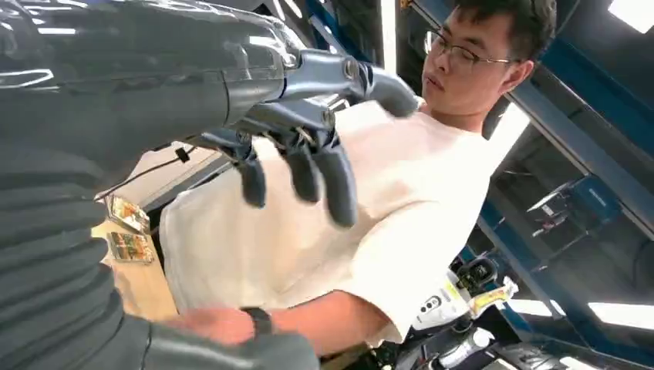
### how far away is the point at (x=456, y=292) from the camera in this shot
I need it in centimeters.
176.6cm

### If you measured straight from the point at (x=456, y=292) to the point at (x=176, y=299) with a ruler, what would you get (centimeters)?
154.0cm

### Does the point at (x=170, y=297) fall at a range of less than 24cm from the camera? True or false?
false

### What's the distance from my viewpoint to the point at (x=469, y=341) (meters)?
1.720m

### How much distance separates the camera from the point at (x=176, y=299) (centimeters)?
61.7cm

